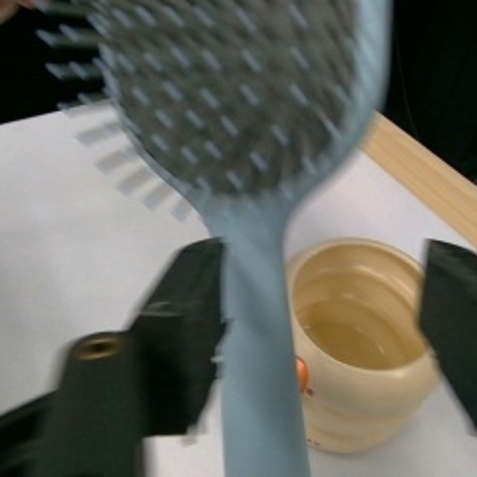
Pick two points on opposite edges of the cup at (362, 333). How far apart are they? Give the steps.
Actual span ≈ 12.2 cm
Opposite edges: (350, 239), (377, 444)
Span in pixels = √((377 - 350)² + (444 - 239)²) = 207 px
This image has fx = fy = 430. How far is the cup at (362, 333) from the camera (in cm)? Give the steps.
Depth = focal length · actual span / span in pixels = 430 · 12.2 / 207 = 25.3 cm
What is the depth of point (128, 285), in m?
0.336
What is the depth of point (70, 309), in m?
0.319
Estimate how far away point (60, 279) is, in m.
0.335
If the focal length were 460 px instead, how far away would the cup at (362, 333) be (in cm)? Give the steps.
Depth = focal length · actual span / span in pixels = 460 · 12.2 / 207 = 27.1 cm
